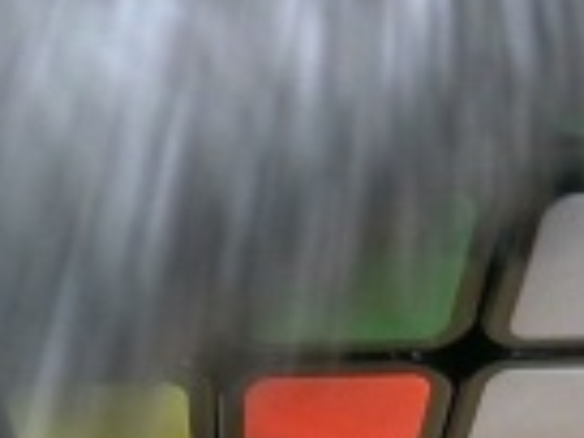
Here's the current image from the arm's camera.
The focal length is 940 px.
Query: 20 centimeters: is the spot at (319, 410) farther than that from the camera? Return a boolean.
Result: false
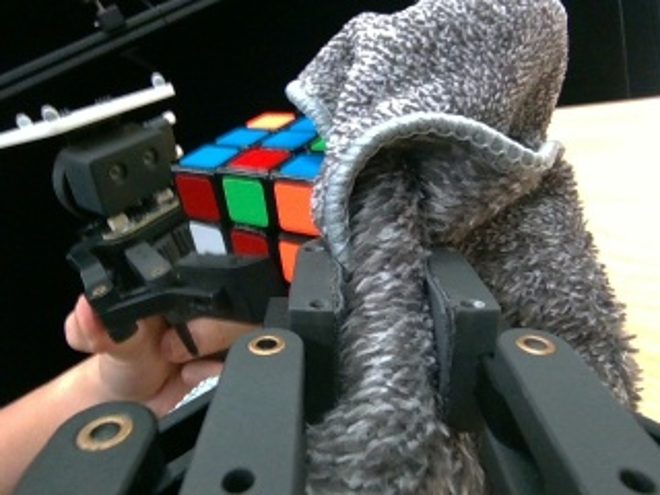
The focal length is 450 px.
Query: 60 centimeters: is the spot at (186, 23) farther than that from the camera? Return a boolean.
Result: true
